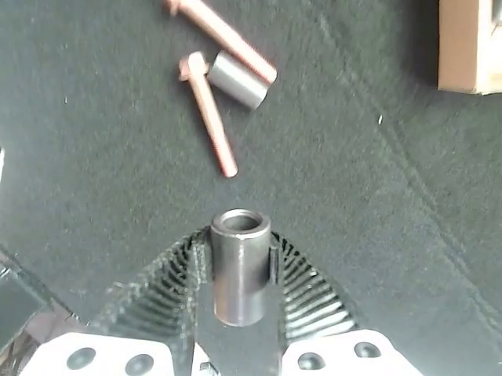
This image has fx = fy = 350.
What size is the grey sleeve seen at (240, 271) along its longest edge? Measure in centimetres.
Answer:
4.2 centimetres
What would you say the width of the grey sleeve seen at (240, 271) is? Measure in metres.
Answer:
0.020 metres
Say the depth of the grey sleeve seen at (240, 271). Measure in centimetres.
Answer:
11.9 centimetres
